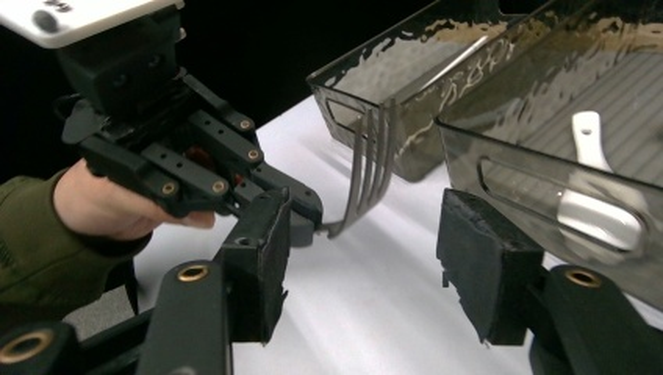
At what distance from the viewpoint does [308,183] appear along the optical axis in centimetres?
35.7

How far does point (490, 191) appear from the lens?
21.3cm

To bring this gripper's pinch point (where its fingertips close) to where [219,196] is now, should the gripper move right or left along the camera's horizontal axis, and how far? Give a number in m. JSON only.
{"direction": "left", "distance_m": 0.059}

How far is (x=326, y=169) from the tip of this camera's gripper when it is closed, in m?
0.255

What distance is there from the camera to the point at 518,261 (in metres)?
0.066

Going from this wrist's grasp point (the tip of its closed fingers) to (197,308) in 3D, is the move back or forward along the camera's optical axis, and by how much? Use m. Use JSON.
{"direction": "back", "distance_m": 0.053}

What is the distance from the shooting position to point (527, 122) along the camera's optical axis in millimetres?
277

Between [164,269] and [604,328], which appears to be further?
[164,269]

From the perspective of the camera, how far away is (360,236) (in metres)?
0.274

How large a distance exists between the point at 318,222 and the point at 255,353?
12.7cm

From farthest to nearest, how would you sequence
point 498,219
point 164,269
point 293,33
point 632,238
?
1. point 293,33
2. point 164,269
3. point 632,238
4. point 498,219

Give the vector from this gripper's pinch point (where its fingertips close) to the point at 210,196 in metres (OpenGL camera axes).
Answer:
(-0.063, 0.003, -0.041)

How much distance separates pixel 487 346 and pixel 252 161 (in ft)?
0.518

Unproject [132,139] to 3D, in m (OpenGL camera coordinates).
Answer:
(-0.098, 0.024, -0.167)

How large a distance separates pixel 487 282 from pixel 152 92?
0.596 ft

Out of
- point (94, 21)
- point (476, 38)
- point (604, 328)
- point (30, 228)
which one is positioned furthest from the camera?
point (476, 38)

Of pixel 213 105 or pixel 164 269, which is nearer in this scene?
pixel 213 105

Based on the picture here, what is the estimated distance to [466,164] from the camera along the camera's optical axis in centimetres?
21.5

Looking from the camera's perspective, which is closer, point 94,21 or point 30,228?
point 94,21

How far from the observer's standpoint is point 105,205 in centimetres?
19.1

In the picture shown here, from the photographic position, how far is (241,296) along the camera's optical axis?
73 mm

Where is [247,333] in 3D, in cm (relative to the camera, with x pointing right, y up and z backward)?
(-1.9, -3.3, -7.6)

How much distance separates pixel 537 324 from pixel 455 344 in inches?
5.46

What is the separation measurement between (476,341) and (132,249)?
0.232 metres

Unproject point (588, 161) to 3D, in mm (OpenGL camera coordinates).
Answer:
(177, 18, -232)

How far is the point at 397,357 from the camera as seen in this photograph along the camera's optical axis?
0.193 m

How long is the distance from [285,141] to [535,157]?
0.331 metres
